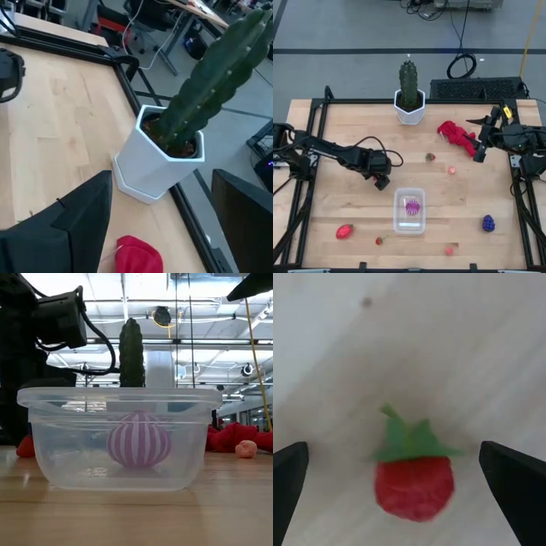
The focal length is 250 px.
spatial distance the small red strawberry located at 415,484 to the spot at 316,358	7 cm.
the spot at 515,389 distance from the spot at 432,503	6 cm.
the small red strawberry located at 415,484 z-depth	9 cm.
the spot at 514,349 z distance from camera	12 cm.
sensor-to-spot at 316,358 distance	10 cm.
